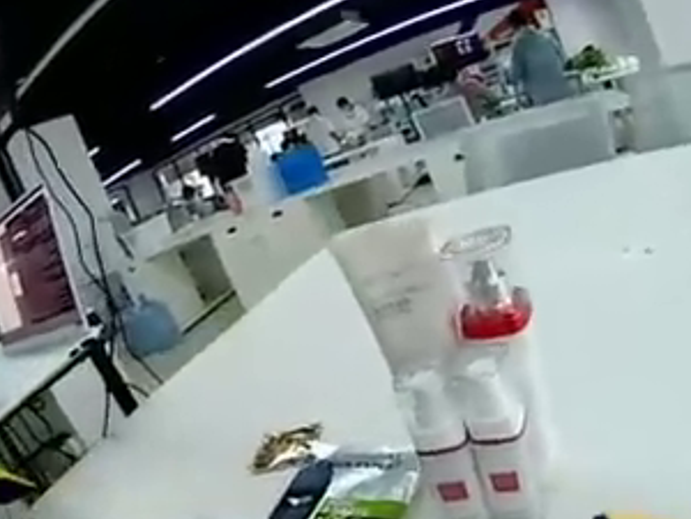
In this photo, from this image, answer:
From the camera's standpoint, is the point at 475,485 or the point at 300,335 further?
the point at 300,335

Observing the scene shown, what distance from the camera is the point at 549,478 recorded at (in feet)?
0.90

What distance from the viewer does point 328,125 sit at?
5.24 metres

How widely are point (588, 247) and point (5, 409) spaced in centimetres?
79.3

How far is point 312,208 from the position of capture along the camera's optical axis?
113.63 inches

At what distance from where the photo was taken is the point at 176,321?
373.8 centimetres

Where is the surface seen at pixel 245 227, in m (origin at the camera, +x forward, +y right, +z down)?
(3.069, -0.639, -0.213)

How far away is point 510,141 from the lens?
1235 mm

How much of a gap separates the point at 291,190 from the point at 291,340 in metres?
2.50

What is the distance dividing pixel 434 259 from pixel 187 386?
53.7cm

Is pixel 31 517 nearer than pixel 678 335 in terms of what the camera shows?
No

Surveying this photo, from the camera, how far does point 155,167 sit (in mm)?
5263

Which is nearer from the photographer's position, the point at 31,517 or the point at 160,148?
the point at 31,517

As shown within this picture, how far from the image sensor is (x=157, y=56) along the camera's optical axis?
438.3 cm

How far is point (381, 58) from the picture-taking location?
17.467 feet

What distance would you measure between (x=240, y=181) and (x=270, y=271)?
0.66 metres

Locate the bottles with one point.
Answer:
(473,409)

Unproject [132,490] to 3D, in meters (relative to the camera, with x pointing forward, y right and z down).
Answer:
(0.441, -0.228, 0.244)
